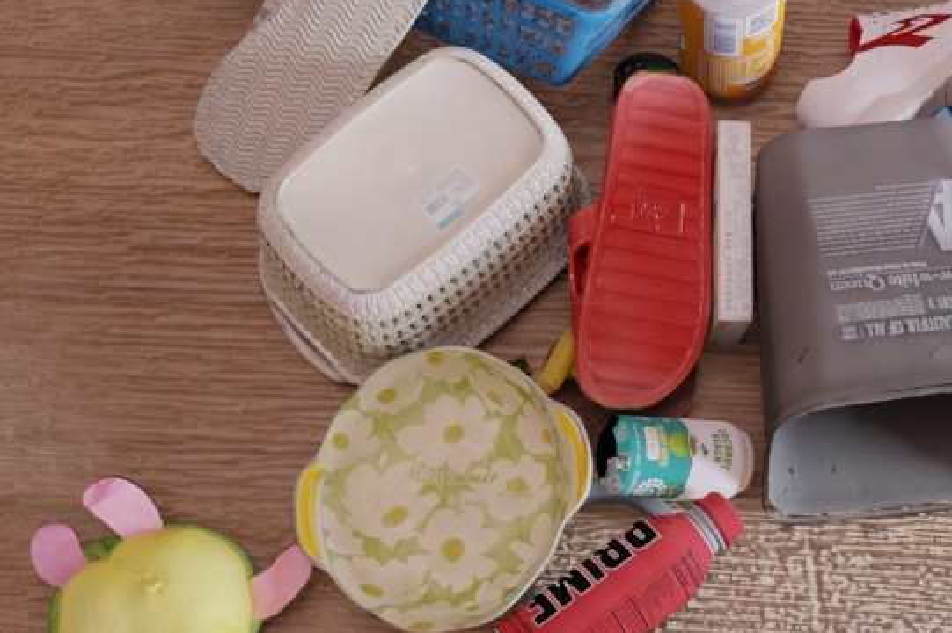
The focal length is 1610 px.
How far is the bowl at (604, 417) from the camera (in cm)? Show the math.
Edges: (550, 397), (698, 386)
True size across the line of sight ≈ 10.7 cm
Apparent size = √((698 - 550)² + (397 - 386)²) = 148 px
Distance from the camera = focal length · true size / apparent size = 1610 · 10.7 / 148 = 116.4 cm
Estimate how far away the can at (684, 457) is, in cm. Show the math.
Edges: (596, 454), (753, 462)
True size across the line of sight ≈ 10.9 cm
Apparent size = √((753 - 596)² + (462 - 454)²) = 157 px
Distance from the camera = focal length · true size / apparent size = 1610 · 10.9 / 157 = 111.8 cm
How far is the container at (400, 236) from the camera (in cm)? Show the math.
Edges: (287, 336), (553, 118)
True size across the line of sight ≈ 24.9 cm
Apparent size = √((553 - 287)² + (336 - 118)²) = 344 px
Distance from the camera = focal length · true size / apparent size = 1610 · 24.9 / 344 = 116.5 cm
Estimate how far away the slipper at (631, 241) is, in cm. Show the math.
Edges: (640, 70), (640, 411)
True size across the line of sight ≈ 24.4 cm
Apparent size = 411 - 70 = 341 px
Distance from the camera = focal length · true size / apparent size = 1610 · 24.4 / 341 = 115.2 cm
